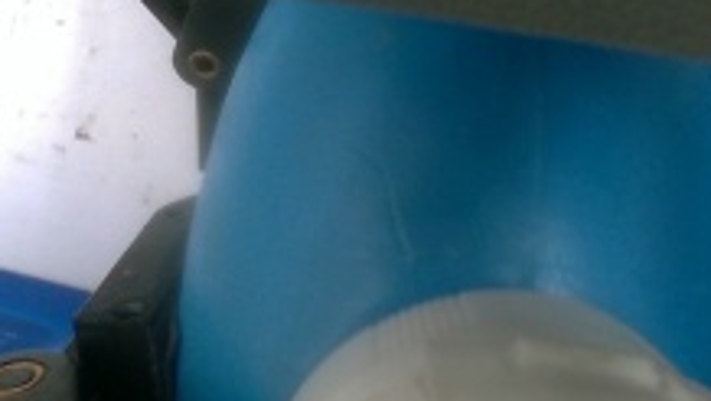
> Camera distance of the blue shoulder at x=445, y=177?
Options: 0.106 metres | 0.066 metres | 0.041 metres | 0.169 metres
0.066 metres
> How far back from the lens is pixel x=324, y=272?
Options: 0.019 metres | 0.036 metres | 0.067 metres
0.067 metres
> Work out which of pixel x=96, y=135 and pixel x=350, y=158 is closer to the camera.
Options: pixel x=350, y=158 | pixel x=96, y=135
pixel x=350, y=158
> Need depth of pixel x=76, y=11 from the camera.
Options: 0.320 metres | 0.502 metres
0.320 metres
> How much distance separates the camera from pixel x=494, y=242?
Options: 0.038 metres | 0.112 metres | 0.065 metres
0.065 metres
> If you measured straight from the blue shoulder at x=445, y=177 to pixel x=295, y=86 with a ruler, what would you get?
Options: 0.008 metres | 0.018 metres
0.018 metres
